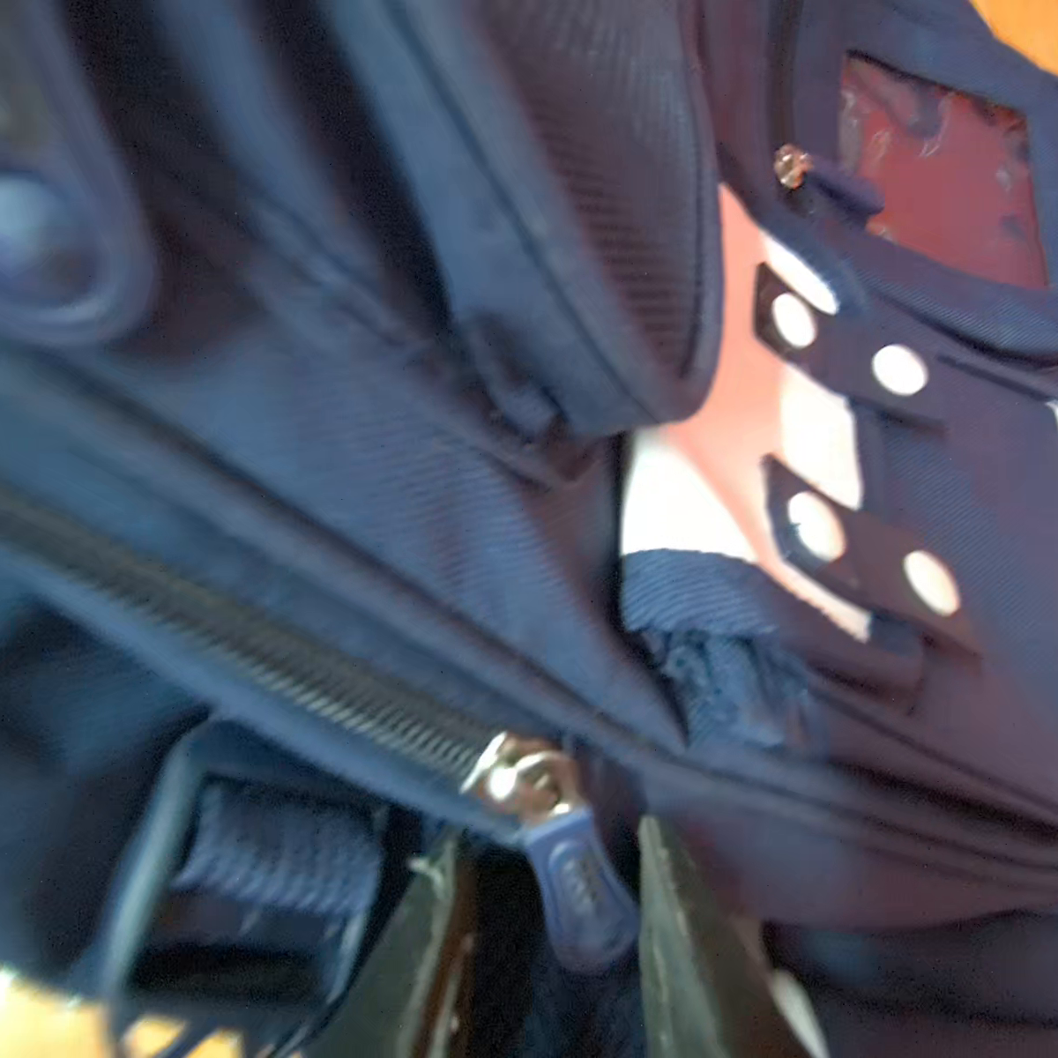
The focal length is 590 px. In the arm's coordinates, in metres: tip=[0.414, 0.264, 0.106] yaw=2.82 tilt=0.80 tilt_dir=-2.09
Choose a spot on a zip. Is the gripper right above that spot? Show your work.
Zip: pixel (478, 751)
Going straight down, the gripper lands at: (548, 849)
Offset right in the picture ~ -0.013 m
Offset up in the picture ~ 0.015 m
Picture right, in the arm's axes = (cos(yaw), sin(yaw)) = (cos(2.82), sin(2.82)) = (-0.949, 0.316)
Picture up, in the arm's axes = (-sin(yaw), cos(yaw)) = (-0.316, -0.949)
Move = offset right * picture right + offset up * picture up = -0.013 * (-0.949, 0.316) + 0.015 * (-0.316, -0.949) = (0.008, -0.018) m
Goal = tip + move = (0.414, 0.264) + (0.008, -0.018) = (0.422, 0.246) m
Length of the move = sqrt(0.008**2 + (-0.018)**2) = 0.01970 m
Lined up (within 0.02 m)? 0.01970 < 0.02, so yes
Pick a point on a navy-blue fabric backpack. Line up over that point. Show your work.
Navy-blue fabric backpack: pixel (531, 302)
Going straight down, the gripper lands at: (548, 849)
Offset right in the picture ~ -0.010 m
Offset up in the picture ~ 0.063 m
Picture right, in the arm's axes = (cos(yaw), sin(yaw)) = (cos(2.82), sin(2.82)) = (-0.949, 0.316)
Picture up, in the arm's axes = (-sin(yaw), cos(yaw)) = (-0.316, -0.949)
Move = offset right * picture right + offset up * picture up = -0.010 * (-0.949, 0.316) + 0.063 * (-0.316, -0.949) = (-0.010, -0.063) m
Goal = tip + move = (0.414, 0.264) + (-0.010, -0.063) = (0.404, 0.201) m
Length of the move = sqrt((-0.010)**2 + (-0.063)**2) = 0.064 m
Lined up already (within 0.02 m)? 0.064 >= 0.02, so no
